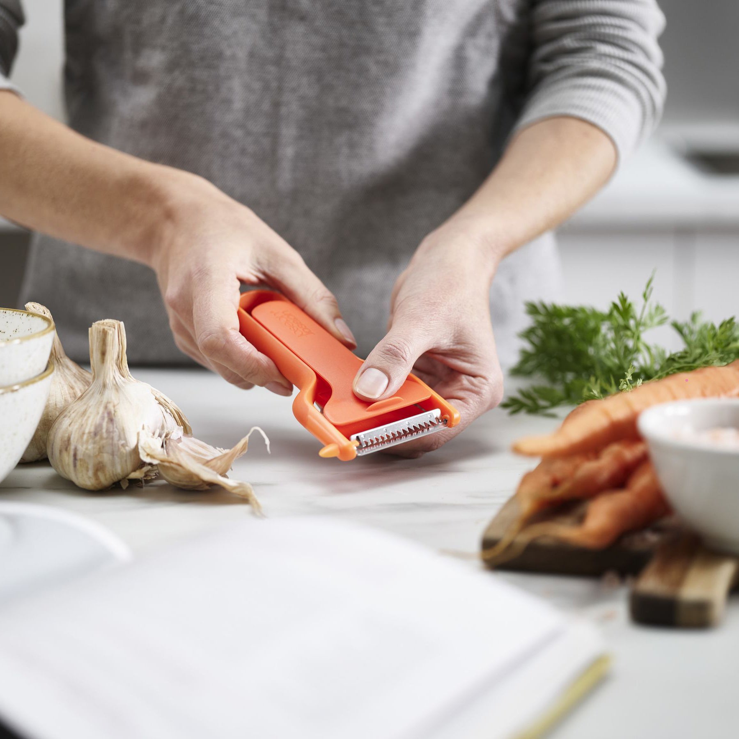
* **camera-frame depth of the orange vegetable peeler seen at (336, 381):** 23.2in
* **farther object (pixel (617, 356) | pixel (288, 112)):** Pixel (288, 112)
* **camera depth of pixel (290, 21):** 32.1in
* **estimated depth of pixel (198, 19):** 31.9in
